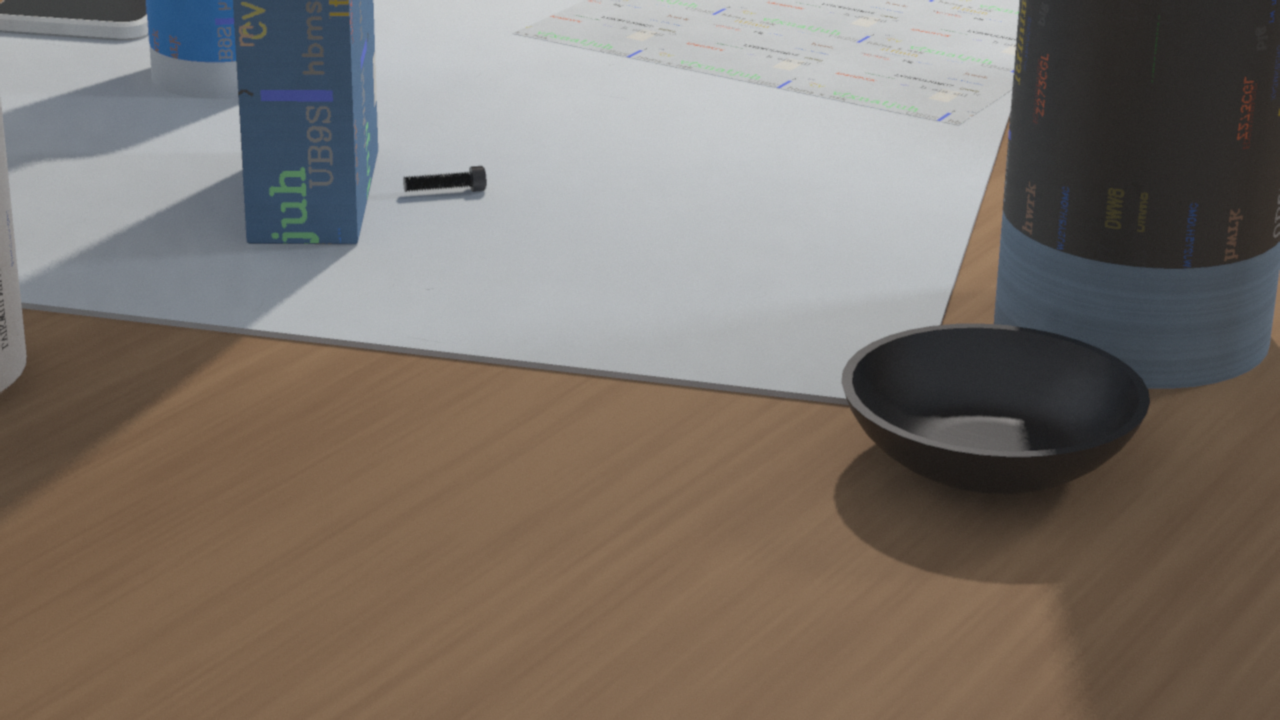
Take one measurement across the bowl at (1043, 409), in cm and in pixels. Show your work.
Actual span ≈ 8.4 cm
Edge pixels: (850, 409), (1148, 409)
Apparent span = 1148 - 850 = 298 px
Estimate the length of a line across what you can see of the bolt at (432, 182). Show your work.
Actual span ≈ 3.0 cm
Edge pixels: (403, 185), (486, 177)
Apparent span = sqrt((486 - 403)^2 + (185 - 177)^2) = 83 px
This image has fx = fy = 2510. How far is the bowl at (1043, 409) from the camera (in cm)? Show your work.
Depth = focal length * actual span / apparent span = 2510 * 8.4 / 298 = 70.8 cm
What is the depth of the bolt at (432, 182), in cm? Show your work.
Depth = focal length * actual span / apparent span = 2510 * 3.0 / 83 = 90.7 cm
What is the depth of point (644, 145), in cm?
95.5
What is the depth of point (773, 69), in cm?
103.9
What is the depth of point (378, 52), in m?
1.053
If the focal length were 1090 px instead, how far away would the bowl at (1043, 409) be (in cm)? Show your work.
Depth = focal length * actual span / apparent span = 1090 * 8.4 / 298 = 30.7 cm
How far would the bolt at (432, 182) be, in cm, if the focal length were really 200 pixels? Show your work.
Depth = focal length * actual span / apparent span = 200 * 3.0 / 83 = 7.2 cm
